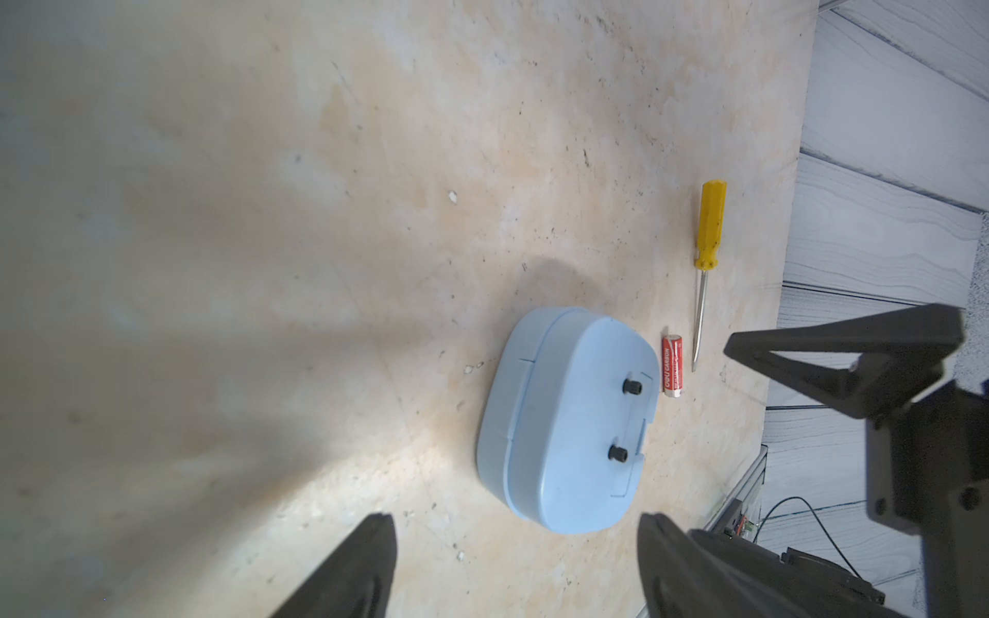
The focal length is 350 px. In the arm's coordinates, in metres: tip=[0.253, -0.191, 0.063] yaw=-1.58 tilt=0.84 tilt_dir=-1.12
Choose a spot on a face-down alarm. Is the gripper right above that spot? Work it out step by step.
Face-down alarm: at (567, 422)
Where the gripper would land: (412, 457)
Error right in the picture ~ 0.047 m
Error up in the picture ~ 0.009 m
Picture right, in the arm's axes = (cos(yaw), sin(yaw)) = (cos(-1.58), sin(-1.58)) = (-0.009, -1.000)
Picture up, in the arm's axes = (-sin(yaw), cos(yaw)) = (1.000, -0.009)
Move = error right * picture right + error up * picture up = 0.047 * (-0.009, -1.000) + 0.009 * (1.000, -0.009) = (0.009, -0.047) m
New position = tip + move = (0.253, -0.191) + (0.009, -0.047) = (0.262, -0.238) m
Length of the move = sqrt(0.009**2 + (-0.047)**2) = 0.048 m
Lined up (within 0.02 m)? 0.048 >= 0.02, so no
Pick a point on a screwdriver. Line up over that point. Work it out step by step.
Screwdriver: at (710, 229)
Where the gripper would land: (412, 457)
Error right in the picture ~ 0.267 m
Error up in the picture ~ 0.099 m
Picture right, in the arm's axes = (cos(yaw), sin(yaw)) = (cos(-1.58), sin(-1.58)) = (-0.009, -1.000)
Picture up, in the arm's axes = (-sin(yaw), cos(yaw)) = (1.000, -0.009)
Move = error right * picture right + error up * picture up = 0.267 * (-0.009, -1.000) + 0.099 * (1.000, -0.009) = (0.097, -0.268) m
New position = tip + move = (0.253, -0.191) + (0.097, -0.268) = (0.350, -0.459) m
Length of the move = sqrt(0.097**2 + (-0.268)**2) = 0.285 m
Lined up to begin with (within 0.02 m)? 0.285 >= 0.02, so no
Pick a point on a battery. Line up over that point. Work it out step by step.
Battery: at (674, 365)
Where the gripper would land: (412, 457)
Error right in the picture ~ 0.219 m
Error up in the picture ~ -0.002 m
Picture right, in the arm's axes = (cos(yaw), sin(yaw)) = (cos(-1.58), sin(-1.58)) = (-0.009, -1.000)
Picture up, in the arm's axes = (-sin(yaw), cos(yaw)) = (1.000, -0.009)
Move = error right * picture right + error up * picture up = 0.219 * (-0.009, -1.000) + (-0.002) * (1.000, -0.009) = (-0.004, -0.219) m
New position = tip + move = (0.253, -0.191) + (-0.004, -0.219) = (0.249, -0.410) m
Length of the move = sqrt((-0.004)**2 + (-0.219)**2) = 0.219 m
Lined up to begin with (within 0.02 m)? 0.219 >= 0.02, so no
